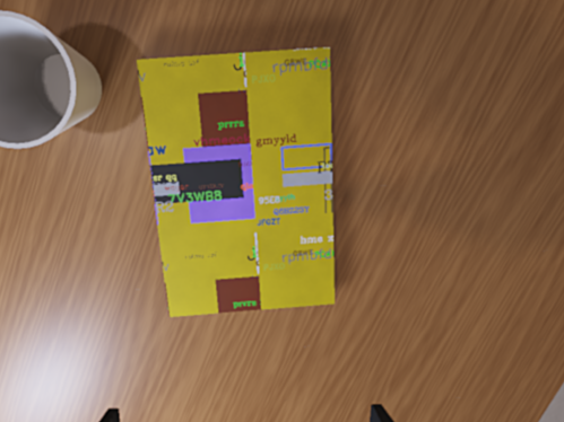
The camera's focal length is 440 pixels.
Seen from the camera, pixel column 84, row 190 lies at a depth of 38.4 cm.
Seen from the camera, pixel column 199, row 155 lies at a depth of 37.2 cm.
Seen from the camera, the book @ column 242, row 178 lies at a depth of 38.1 cm.
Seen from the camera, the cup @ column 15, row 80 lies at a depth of 32.9 cm.
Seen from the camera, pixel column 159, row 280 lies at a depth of 41.3 cm.
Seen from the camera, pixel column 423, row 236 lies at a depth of 43.1 cm.
